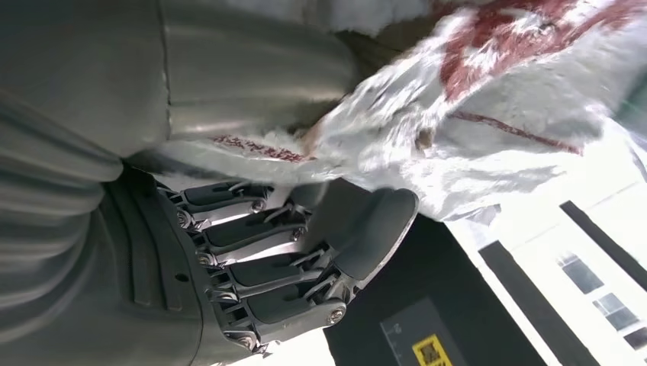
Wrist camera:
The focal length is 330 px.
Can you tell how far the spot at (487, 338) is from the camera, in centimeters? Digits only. 24.0
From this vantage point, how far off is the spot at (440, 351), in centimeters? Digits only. 24.9
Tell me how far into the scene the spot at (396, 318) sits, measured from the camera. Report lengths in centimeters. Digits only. 27.4
